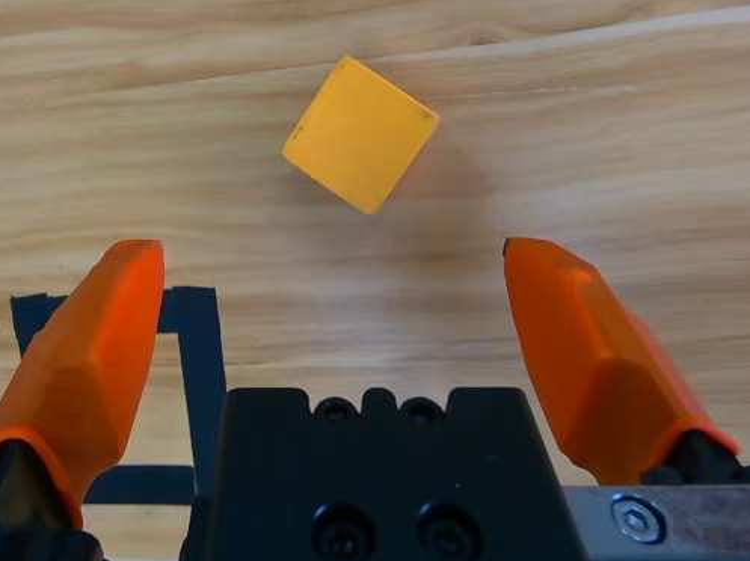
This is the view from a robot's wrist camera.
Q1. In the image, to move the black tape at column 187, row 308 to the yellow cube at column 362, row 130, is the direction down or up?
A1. Up

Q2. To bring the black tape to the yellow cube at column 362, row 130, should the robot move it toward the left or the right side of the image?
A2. Right

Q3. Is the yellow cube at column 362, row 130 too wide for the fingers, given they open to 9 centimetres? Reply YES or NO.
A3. NO

